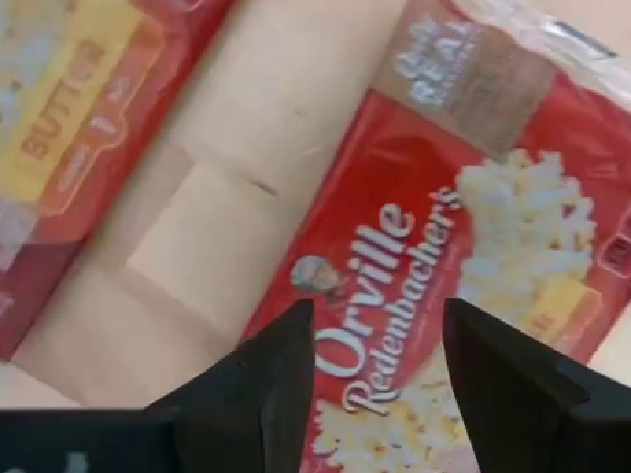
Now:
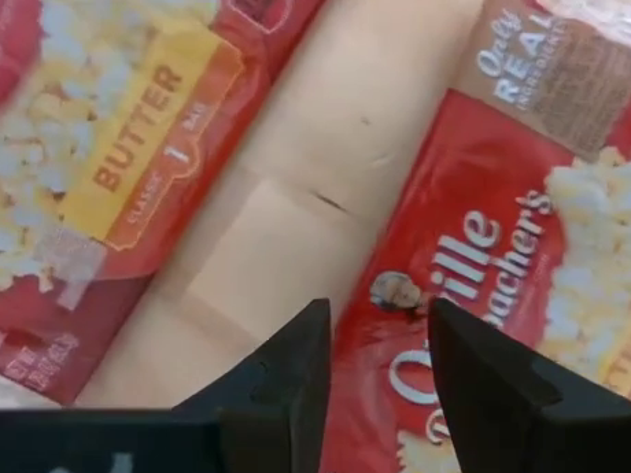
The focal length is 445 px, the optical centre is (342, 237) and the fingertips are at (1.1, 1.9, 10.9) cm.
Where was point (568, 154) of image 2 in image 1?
[479, 154]
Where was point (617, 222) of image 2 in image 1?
[523, 220]
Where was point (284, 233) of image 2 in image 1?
[217, 213]
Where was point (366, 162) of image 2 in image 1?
[298, 151]
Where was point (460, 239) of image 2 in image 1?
[376, 229]
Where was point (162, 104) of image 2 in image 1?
[87, 76]
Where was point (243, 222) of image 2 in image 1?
[176, 198]
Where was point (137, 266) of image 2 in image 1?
[69, 232]
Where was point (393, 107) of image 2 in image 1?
[321, 100]
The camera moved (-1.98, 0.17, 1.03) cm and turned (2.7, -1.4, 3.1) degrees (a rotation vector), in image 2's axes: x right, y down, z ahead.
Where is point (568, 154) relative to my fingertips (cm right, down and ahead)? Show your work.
Match in image 1: (479, 154)
Lens distortion: small
Without the rotation = (479, 154) rotated by (-2.7, 1.4, -3.1) degrees = (486, 167)
Parallax in x = 486 - 568 = -82 px
Pixels from centre = 486 - 342 = 144 px
Depth = (focal length * move right - pixels from centre * move ahead) / parallax = (445 * (-1.98) - 144 * 1.03) / (-82) = (-881.1 - 148.32) / (-82) = -1029.42 / (-82) = 12.6 cm
Right of the camera = (x - centre x) * depth / focal length = (568 - 342) * 12.6 / 445 = 6.4 cm
Down from the camera = (y - centre y) * depth / focal length = (154 - 237) * 12.6 / 445 = -2.4 cm
Offset = (right, down, depth) - fingertips = (6.4, -2.4, 12.6) - (1.1, 1.9, 10.9) = (5.3, -4.3, 1.7) cm
Between the fingers? no
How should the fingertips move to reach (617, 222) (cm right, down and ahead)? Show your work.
Match in image 1: (523, 220)
Lens distortion: small
Without the rotation = (523, 220) rotated by (-2.7, 1.4, -3.1) degrees = (535, 231)
Parallax in x = 535 - 617 = -82 px
Pixels from centre = 535 - 342 = 193 px
Depth = (focal length * move right - pixels from centre * move ahead) / parallax = (445 * (-1.98) - 193 * 1.03) / (-82) = (-881.1 - 198.79) / (-82) = -1079.89 / (-82) = 13.2 cm
Right of the camera ≈ 8.3 cm
Down from the camera ≈ -0.5 cm
Offset = (right, down, depth) - fingertips = (8.3, -0.5, 13.2) - (1.1, 1.9, 10.9) = (7.2, -2.4, 2.3) cm
Between the fingers? no
